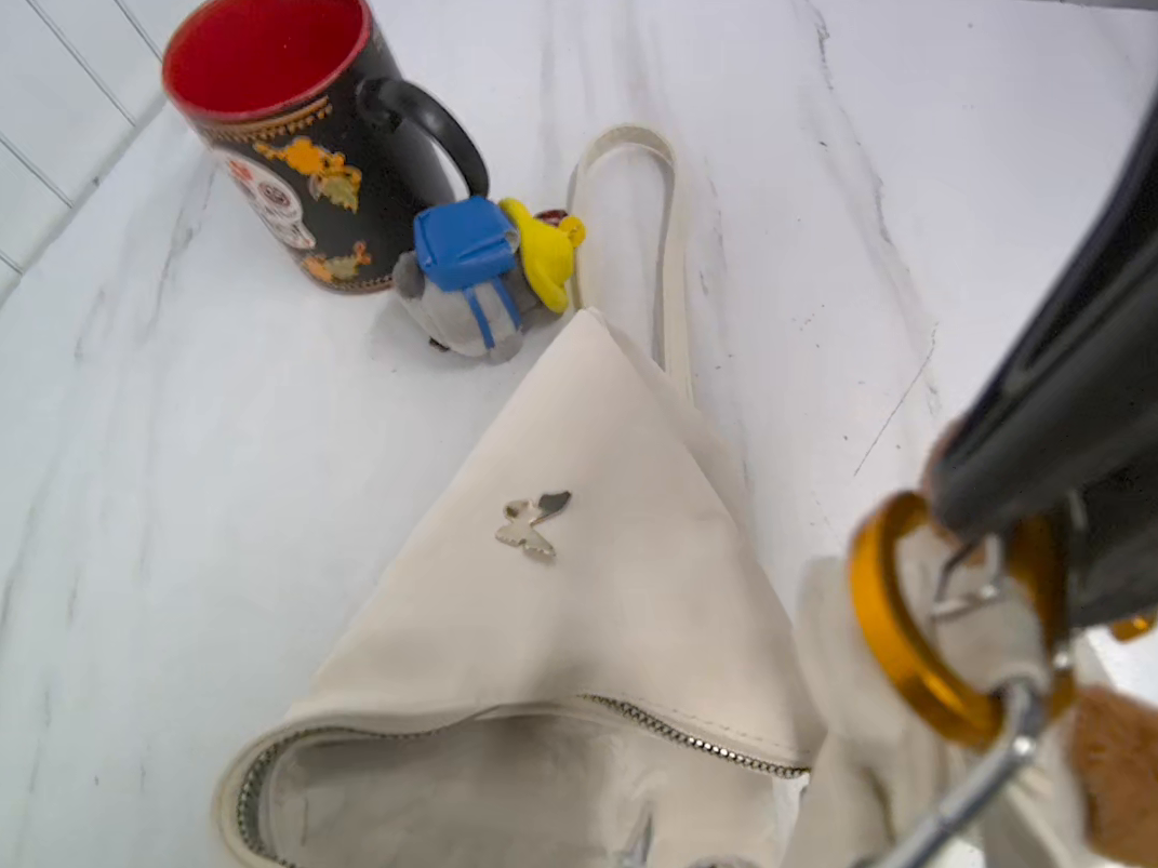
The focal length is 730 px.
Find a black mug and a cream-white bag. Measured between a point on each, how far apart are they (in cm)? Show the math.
Black mug: at (356, 184), depth ≈ 35.5 cm
Cream-white bag: at (536, 702), depth ≈ 26.0 cm
Offset across the image ≈ 24.0 cm
Depth offset = 35.5 - 26.0 = 9.5 cm
Straight-line distance = √(offset across the image² + depth offset²) = √(24.0² + 9.5²) = 25.8 cm
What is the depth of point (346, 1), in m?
0.357
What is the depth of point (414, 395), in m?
0.378
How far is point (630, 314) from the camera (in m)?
0.392
